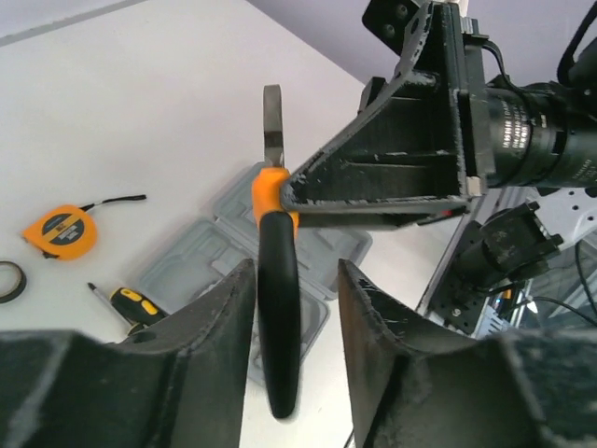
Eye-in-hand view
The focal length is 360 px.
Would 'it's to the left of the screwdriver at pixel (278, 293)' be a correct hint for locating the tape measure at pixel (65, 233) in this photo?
yes
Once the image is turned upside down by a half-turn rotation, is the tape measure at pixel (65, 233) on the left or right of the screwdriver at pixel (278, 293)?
right
